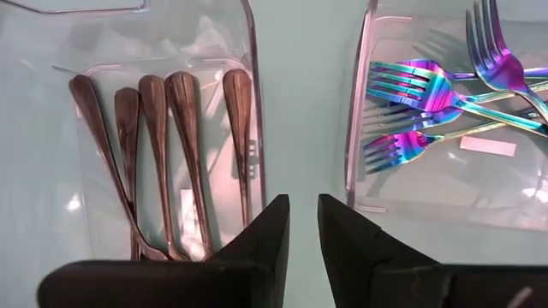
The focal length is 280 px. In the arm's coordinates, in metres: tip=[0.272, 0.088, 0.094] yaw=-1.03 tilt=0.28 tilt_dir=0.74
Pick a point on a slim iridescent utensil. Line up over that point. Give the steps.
Slim iridescent utensil: pixel (497, 67)
Spot straight below the gripper: (298, 172)
Offset right in the picture ≈ 0.131 m
Offset up in the picture ≈ 0.072 m
Picture right, in the arm's axes = (cos(yaw), sin(yaw)) = (cos(-1.03), sin(-1.03)) = (0.515, -0.857)
Picture up, in the arm's axes = (-sin(yaw), cos(yaw)) = (0.857, 0.515)
Move = offset right × picture right + offset up × picture up = 0.131 × (0.515, -0.857) + 0.072 × (0.857, 0.515) = (0.129, -0.075) m
Target = tip + move = (0.272, 0.088) + (0.129, -0.075) = (0.401, 0.013) m
Distance to move = √(0.129² + (-0.075)²) = 0.149 m
Lined up already (within 0.02 m)? 0.149 ≥ 0.02, so no
